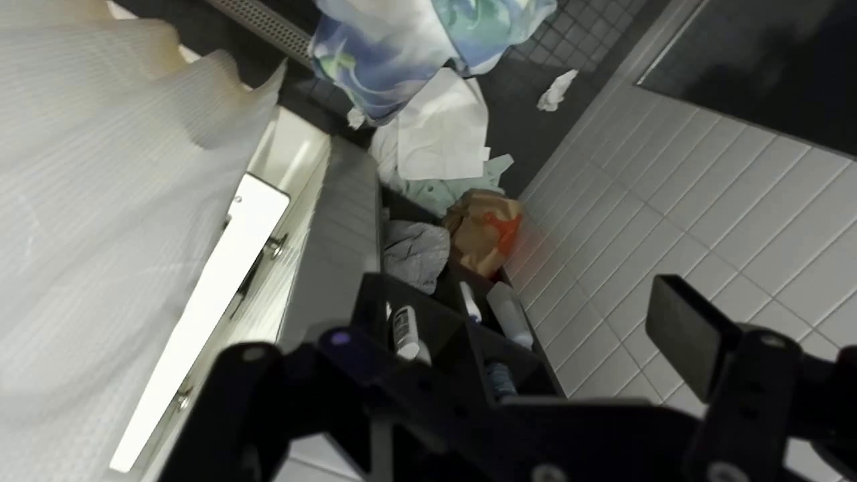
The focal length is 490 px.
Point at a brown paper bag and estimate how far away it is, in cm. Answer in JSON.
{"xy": [483, 216], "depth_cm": 132.8}
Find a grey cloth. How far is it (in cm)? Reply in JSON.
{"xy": [415, 239], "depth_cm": 115.7}
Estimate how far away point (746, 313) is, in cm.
75.4
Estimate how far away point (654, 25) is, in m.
1.433
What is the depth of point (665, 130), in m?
1.141
